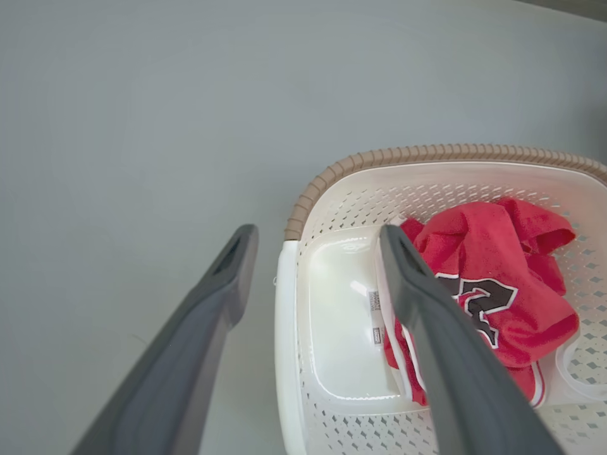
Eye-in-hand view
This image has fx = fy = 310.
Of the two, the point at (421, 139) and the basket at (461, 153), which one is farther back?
The point at (421, 139)
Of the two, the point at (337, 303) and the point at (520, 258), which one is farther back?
The point at (337, 303)
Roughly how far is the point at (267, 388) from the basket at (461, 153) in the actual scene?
Approx. 26.0 cm
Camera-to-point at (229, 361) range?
Approx. 29.0 cm
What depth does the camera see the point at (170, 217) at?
Approx. 31.1 cm
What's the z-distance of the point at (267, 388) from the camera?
Approx. 28.9 cm
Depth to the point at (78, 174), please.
Approx. 30.8 cm
